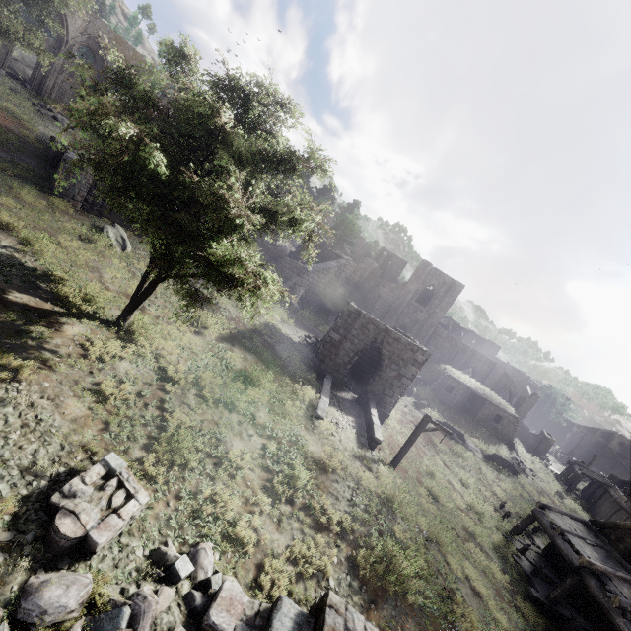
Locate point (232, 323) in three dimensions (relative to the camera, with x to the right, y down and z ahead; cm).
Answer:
(-467, 47, 1767)

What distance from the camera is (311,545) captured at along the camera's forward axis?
898cm

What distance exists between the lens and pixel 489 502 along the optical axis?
62.9ft

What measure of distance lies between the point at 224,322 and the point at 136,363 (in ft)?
21.8

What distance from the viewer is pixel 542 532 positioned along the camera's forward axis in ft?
70.2

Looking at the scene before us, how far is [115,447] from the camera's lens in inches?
305

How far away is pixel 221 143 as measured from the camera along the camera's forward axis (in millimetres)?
8781

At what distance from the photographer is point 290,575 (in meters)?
8.09

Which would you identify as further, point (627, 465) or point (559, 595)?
point (627, 465)

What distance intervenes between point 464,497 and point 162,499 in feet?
60.8

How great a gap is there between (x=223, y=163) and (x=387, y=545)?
41.5 feet

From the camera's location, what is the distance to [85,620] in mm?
4980

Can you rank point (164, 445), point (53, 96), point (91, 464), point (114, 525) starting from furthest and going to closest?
point (53, 96)
point (164, 445)
point (91, 464)
point (114, 525)

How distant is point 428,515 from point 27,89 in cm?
4763

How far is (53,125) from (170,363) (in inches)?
1097

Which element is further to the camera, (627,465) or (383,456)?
(627,465)

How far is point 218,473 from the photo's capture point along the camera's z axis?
9219 mm

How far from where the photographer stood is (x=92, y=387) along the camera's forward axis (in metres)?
8.87

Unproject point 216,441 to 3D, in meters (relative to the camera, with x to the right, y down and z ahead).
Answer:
(-3.23, 4.10, 10.28)

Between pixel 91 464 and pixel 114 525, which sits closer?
pixel 114 525

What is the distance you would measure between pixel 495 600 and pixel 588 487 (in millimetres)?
33420

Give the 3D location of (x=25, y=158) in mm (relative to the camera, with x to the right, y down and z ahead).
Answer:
(-16940, -9174, 18406)

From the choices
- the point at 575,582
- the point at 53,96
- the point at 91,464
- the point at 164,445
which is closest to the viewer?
the point at 91,464
